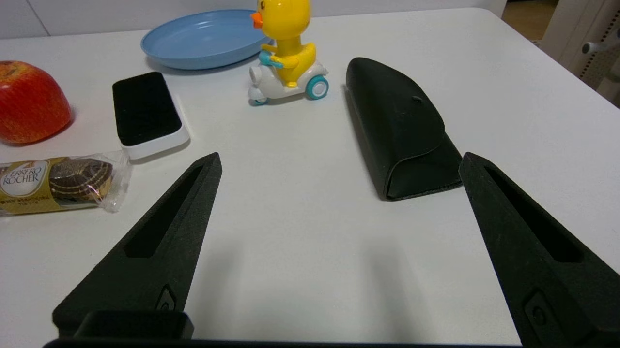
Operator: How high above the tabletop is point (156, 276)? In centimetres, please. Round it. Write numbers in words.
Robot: twelve centimetres
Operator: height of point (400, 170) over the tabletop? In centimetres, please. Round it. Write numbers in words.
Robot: three centimetres
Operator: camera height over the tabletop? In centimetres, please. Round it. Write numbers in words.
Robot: nineteen centimetres
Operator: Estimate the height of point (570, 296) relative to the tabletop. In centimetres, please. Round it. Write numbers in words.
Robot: twelve centimetres
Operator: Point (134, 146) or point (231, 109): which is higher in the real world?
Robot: point (134, 146)
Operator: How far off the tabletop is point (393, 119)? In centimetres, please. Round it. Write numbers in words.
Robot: four centimetres
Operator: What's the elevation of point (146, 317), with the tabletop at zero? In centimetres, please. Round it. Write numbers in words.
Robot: thirteen centimetres
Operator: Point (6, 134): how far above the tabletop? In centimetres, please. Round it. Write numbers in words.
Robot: two centimetres
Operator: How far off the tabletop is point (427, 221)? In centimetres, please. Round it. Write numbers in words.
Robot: zero centimetres
